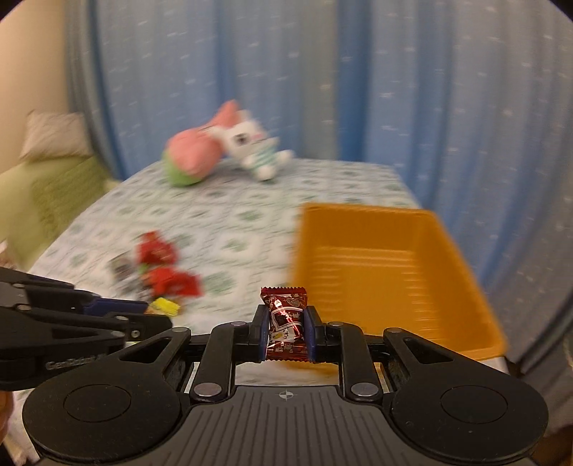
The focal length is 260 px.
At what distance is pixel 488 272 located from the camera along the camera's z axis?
31.50 inches

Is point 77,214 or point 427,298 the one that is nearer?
point 427,298

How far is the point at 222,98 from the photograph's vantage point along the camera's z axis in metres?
0.890

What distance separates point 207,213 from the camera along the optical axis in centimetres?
50.0

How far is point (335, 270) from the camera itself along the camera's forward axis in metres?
0.366

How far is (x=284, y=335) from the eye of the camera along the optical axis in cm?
12.1

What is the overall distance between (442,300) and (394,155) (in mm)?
598

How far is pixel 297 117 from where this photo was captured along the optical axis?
2.640 ft

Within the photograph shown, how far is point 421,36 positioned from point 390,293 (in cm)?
72.3

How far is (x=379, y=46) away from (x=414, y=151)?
1.130 ft

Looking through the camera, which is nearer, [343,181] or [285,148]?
[343,181]

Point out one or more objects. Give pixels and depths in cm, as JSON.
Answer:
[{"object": "dark red wrapped candy", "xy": [286, 323], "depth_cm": 12.5}]

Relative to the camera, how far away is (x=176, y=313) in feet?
0.974

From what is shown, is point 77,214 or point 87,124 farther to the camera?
point 87,124

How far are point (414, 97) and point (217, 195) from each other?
0.608m

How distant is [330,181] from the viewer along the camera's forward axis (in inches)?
24.25

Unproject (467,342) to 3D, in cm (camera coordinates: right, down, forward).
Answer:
(19.0, 9.9, 22.2)

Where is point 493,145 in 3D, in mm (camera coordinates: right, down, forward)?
(612, -302, 572)
